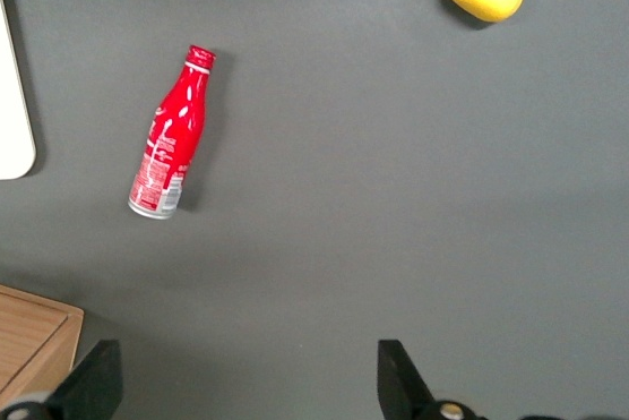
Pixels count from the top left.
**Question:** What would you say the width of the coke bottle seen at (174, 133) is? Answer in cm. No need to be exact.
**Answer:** 5 cm.

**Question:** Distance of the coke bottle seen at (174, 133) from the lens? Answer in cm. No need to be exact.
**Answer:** 45 cm.

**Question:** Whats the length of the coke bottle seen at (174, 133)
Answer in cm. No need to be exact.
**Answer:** 19 cm.

